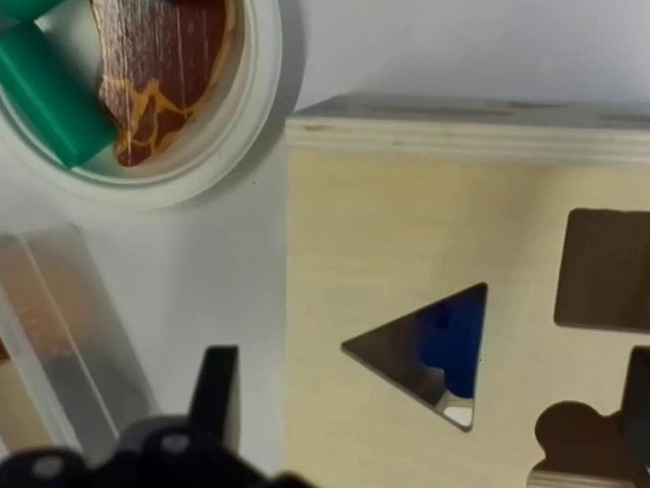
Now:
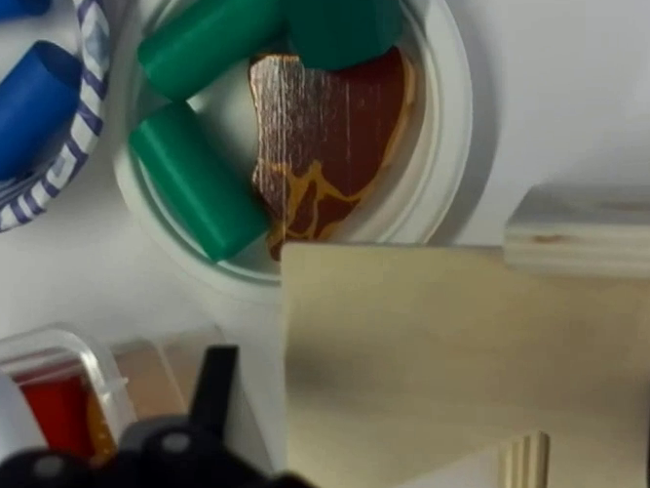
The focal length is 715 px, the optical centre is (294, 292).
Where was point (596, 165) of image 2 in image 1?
[381, 85]
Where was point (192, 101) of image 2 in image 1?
[39, 22]
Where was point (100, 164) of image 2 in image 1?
out of view
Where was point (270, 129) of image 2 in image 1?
[112, 49]
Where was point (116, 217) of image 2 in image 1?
out of view
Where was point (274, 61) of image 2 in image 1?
out of view
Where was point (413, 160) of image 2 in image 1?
[236, 79]
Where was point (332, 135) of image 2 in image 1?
[167, 56]
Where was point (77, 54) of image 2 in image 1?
out of view
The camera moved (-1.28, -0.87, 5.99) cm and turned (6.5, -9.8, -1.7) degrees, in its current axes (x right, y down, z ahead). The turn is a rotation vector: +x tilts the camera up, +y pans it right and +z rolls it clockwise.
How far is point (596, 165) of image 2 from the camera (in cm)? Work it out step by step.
In image 1: (381, 85)
Lens distortion: small
With the camera's turn undone = (381, 85) rotated by (-6.5, 9.8, 1.7) degrees = (510, 169)
Parallax in x = 510 - 596 = -86 px
Pixels from centre = 510 - 294 = 216 px
Depth = (focal length * move right - pixels from centre * move ahead) / parallax = (715 * (-1.28) - 216 * 5.99) / (-86) = (-915.2 - 1293.84) / (-86) = -2209.04 / (-86) = 25.7 cm
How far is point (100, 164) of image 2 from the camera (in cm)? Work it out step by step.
In image 1: out of view, so can't triangulate
Depth ~ 32.8 cm
